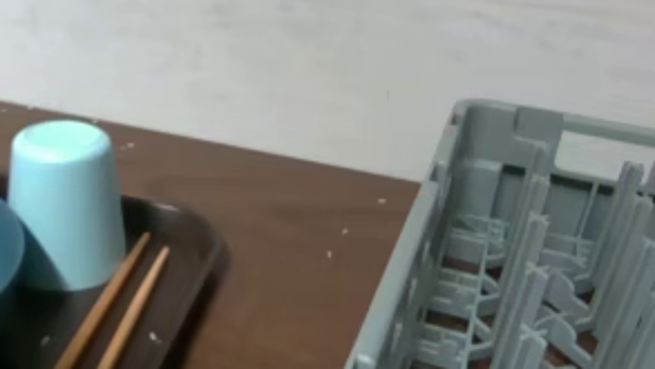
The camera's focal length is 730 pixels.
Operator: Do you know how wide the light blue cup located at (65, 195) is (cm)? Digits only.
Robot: 6.0
